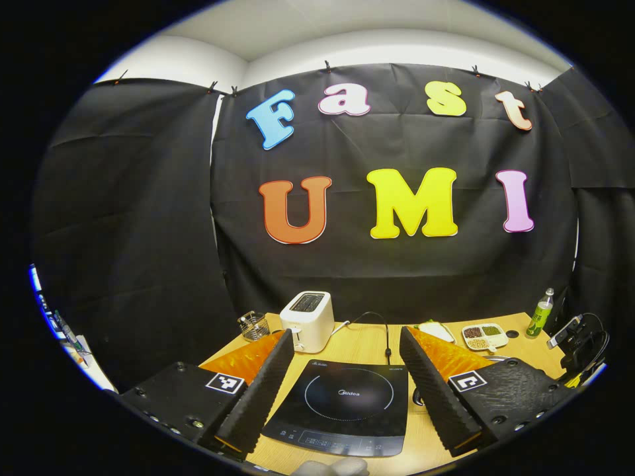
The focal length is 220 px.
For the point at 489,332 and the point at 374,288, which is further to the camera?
the point at 374,288

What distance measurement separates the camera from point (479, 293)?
2.119 ft

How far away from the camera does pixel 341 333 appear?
666mm

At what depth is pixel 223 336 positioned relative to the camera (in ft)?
2.84

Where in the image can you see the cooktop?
[340, 404]

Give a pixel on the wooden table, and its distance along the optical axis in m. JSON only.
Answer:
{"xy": [365, 344], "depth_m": 0.588}

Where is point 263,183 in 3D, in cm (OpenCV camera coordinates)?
(-24.3, -27.0, 88.4)

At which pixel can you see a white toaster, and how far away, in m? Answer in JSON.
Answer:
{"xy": [307, 320], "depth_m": 0.534}

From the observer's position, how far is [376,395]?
31.7 centimetres

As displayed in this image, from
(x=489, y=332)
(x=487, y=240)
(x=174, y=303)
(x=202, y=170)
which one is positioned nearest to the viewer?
(x=489, y=332)

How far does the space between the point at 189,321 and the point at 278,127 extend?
1.06 meters

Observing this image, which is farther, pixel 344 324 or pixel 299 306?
pixel 344 324

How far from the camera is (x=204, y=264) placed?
84.6 cm

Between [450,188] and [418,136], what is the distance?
28.2 centimetres

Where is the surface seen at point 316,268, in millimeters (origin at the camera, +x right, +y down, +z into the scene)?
(-6, 137, 842)

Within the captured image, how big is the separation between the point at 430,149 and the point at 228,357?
3.004ft

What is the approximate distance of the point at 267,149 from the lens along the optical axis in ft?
2.88

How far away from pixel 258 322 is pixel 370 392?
0.44 m

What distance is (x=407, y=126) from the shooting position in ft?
2.33

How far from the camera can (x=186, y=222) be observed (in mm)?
781
